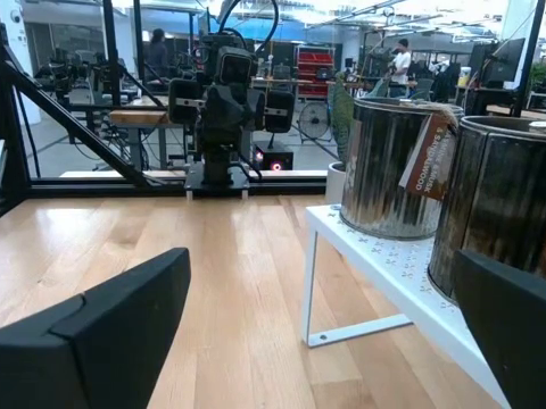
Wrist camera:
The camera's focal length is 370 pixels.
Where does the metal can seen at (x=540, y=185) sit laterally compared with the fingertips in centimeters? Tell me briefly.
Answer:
Just about 9.4 centimeters right.
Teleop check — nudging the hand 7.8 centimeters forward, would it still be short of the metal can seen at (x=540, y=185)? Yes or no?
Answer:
No
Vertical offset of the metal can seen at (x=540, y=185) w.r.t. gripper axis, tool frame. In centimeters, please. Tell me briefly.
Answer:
Roughly 0.8 centimeters up.
